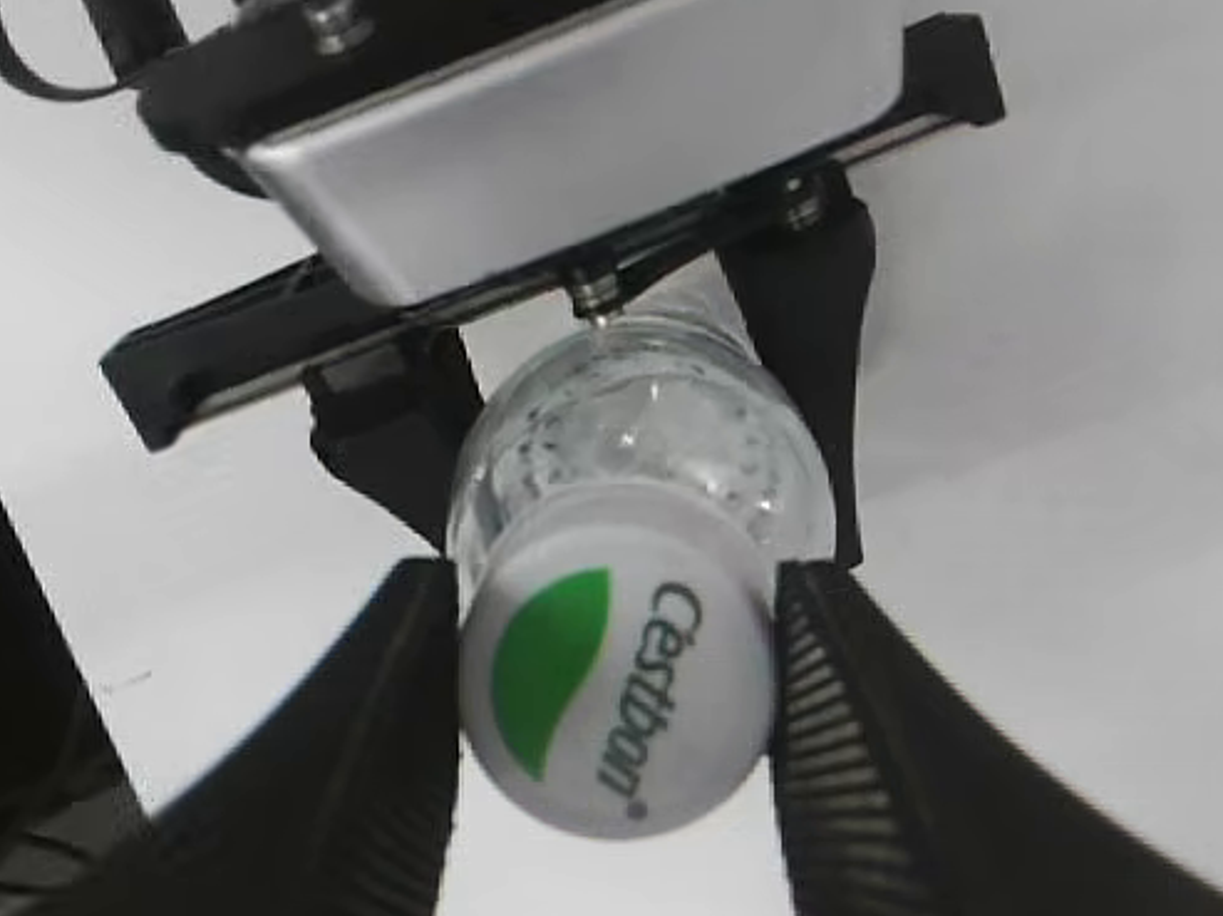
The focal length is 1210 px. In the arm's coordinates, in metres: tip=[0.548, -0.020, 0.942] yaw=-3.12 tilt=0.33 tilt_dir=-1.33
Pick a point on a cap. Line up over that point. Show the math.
Cap: pixel (616, 701)
Spot straight below the gripper: (622, 654)
Error right in the image: about 0.000 m
Error up in the image: about 0.000 m
Image right, in the arm's axes = (cos(yaw), sin(yaw)) = (cos(-3.12), sin(-3.12)) = (-1.000, -0.022)
Image up, in the arm's axes = (-sin(yaw), cos(yaw)) = (0.022, -1.000)
Move = error right * image right + error up * image up = 0.000 * (-1.000, -0.022) + 0.000 * (0.022, -1.000) = (0.000, 0.000) m
Target = tip + move = (0.548, -0.020) + (0.000, 0.000) = (0.548, -0.020) m
Length of the move = sqrt(0.000^2 + 0.000^2) = 0.000 m
Lined up to begin with (within 0.02 m)? 0.000 < 0.02, so yes
